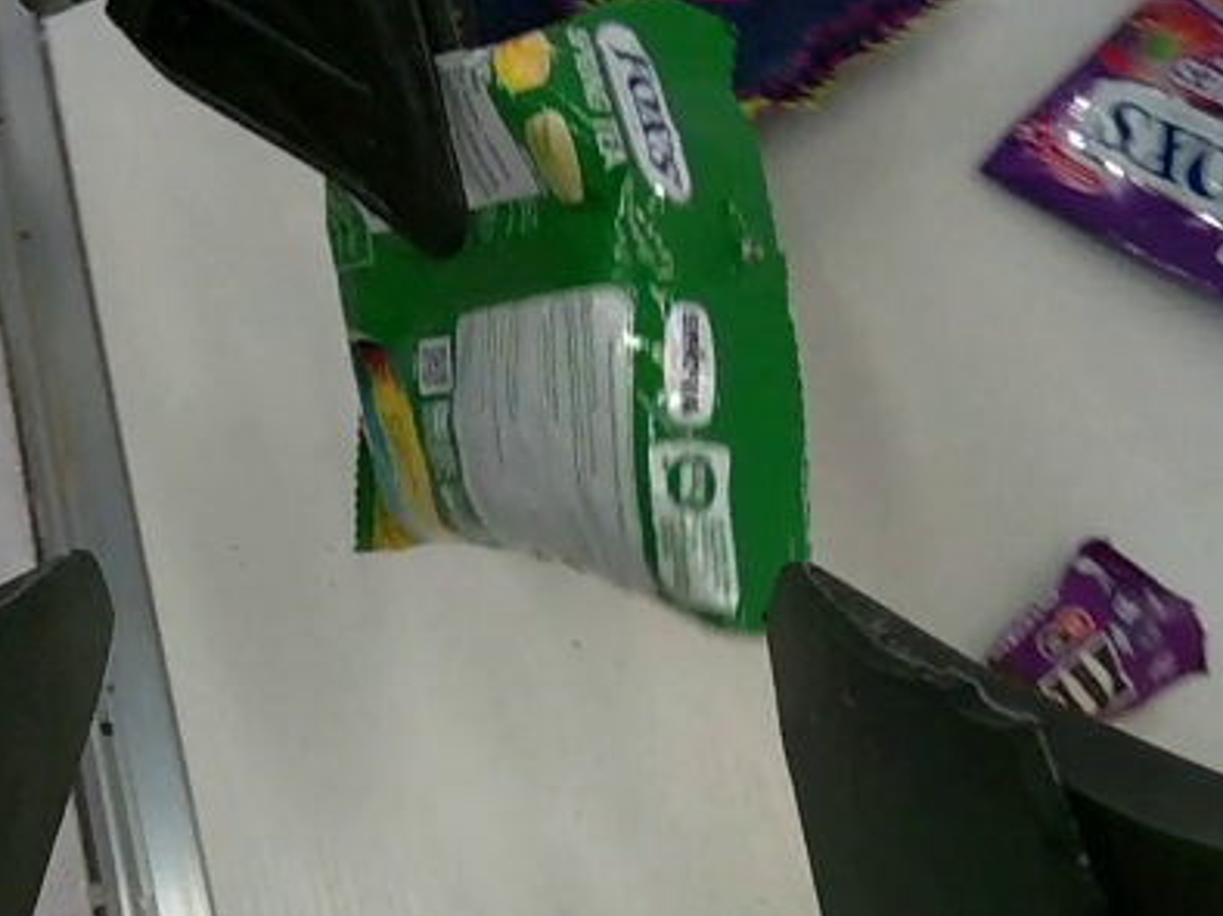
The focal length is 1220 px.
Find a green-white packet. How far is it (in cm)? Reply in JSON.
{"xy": [582, 383], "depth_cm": 22.8}
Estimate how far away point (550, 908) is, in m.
0.420
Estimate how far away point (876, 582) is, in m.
0.445
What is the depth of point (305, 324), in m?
0.508
